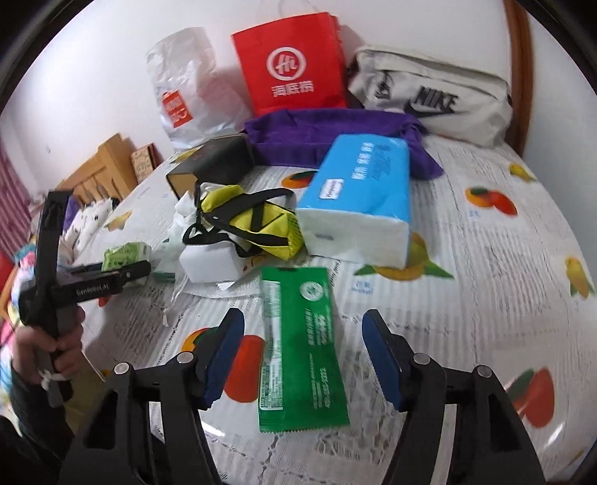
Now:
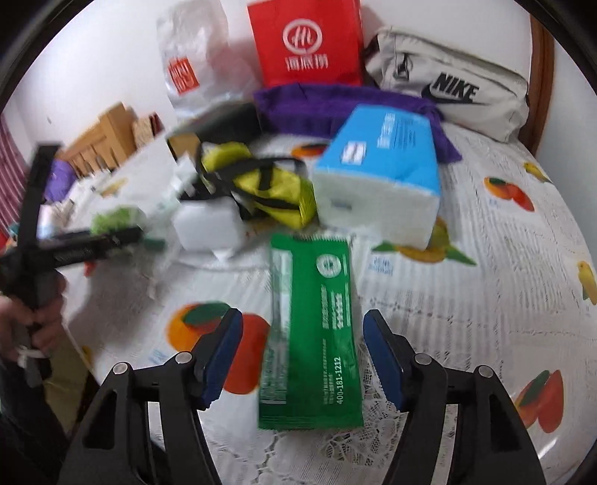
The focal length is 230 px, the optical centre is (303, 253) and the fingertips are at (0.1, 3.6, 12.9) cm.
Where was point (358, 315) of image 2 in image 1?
[341, 332]
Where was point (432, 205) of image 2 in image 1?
[403, 230]
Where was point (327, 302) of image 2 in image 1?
[311, 322]
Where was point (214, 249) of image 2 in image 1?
[217, 281]
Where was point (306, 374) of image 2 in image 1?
[297, 383]
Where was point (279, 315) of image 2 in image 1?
[272, 336]
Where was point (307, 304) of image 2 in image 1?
[295, 325]
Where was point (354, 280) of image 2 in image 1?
[335, 302]
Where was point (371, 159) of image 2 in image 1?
[346, 194]
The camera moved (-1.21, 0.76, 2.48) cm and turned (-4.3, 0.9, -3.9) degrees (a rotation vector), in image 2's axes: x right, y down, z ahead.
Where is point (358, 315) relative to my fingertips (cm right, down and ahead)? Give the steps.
In image 1: (341, 332)
Lens distortion: small
With the camera's turn undone = (341, 332) rotated by (4.3, -0.9, 3.9) degrees = (332, 315)
Disparity in x = 332 - 358 = -26 px
Pixels from centre = 332 - 303 = 29 px
Depth = (focal length * move right - pixels from centre * move ahead) / disparity = (230 * (-1.21) - 29 * 2.48) / (-26) = (-278.3 - 71.92) / (-26) = -350.22 / (-26) = 13.5 cm
Right of the camera ≈ 3.4 cm
Down from the camera ≈ 3.8 cm
From the fingertips = (right, down, depth) - fingertips = (3.4, 3.8, 13.5) - (0.1, 3.6, 12.9) = (3.3, 0.2, 0.6) cm
Between the fingers? maybe
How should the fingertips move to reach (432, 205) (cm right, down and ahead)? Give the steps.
In image 1: (403, 230)
Lens distortion: too large to triangulate
Estimated depth ≈ 12.7 cm
Right of the camera ≈ 8.2 cm
Down from the camera ≈ -3.1 cm
From the fingertips = (right, down, depth) - fingertips = (8.2, -3.1, 12.7) - (0.1, 3.6, 12.9) = (8.1, -6.7, -0.2) cm
Between the fingers? no
